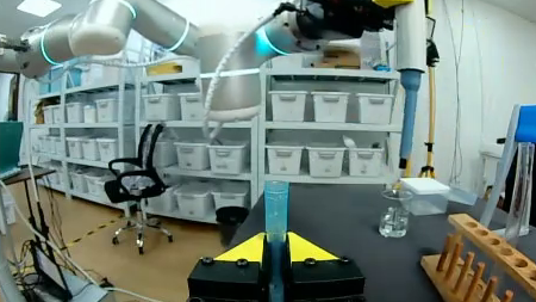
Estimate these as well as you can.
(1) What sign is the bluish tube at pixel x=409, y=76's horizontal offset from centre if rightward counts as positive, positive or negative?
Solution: positive
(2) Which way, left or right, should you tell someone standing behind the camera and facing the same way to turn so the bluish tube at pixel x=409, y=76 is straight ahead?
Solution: right
